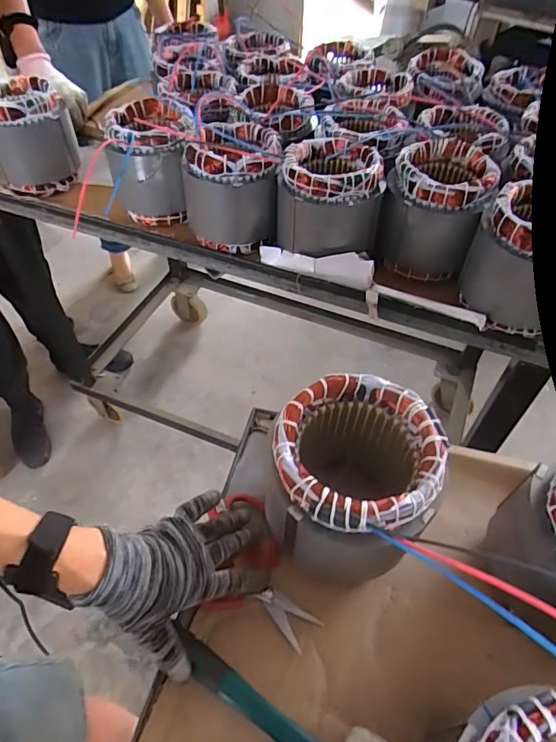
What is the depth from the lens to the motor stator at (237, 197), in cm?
76.0
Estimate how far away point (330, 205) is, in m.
0.646
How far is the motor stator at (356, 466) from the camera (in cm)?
44.1
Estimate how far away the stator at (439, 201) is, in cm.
72.7
